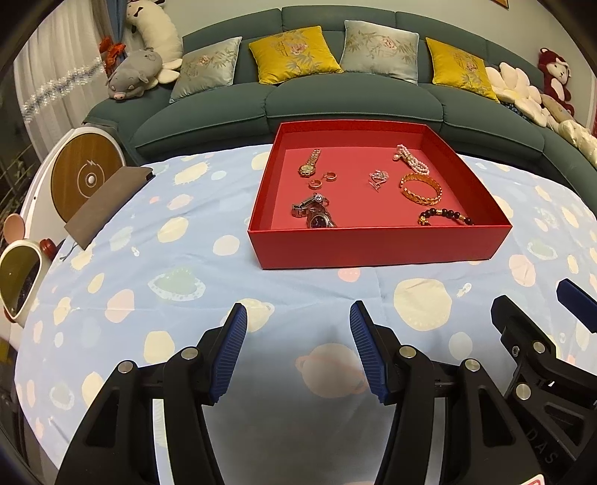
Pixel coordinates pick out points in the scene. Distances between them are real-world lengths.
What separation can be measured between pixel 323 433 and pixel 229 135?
3.199 feet

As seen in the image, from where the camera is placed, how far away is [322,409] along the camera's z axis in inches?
5.05

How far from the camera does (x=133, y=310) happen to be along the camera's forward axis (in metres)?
0.186

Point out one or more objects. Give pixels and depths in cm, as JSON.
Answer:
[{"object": "red tray", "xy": [377, 244], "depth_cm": 17.3}]

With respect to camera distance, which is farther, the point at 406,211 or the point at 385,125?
the point at 385,125

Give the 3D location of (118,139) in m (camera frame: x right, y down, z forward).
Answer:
(-0.927, -0.568, 0.802)

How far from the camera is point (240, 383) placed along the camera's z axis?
0.472ft

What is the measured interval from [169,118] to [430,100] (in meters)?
1.119

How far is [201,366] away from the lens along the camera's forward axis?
0.072 meters

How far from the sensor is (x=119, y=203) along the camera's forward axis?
318mm

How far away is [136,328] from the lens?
17.4cm

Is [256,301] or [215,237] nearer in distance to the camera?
[256,301]

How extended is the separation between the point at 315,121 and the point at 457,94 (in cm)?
93.7

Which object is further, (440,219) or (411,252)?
(440,219)

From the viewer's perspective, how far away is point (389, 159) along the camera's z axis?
1.024ft

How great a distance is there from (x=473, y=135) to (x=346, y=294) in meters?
0.973

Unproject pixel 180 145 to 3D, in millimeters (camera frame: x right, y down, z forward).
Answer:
(-535, -470, 858)

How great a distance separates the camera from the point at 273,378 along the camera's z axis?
0.145 m
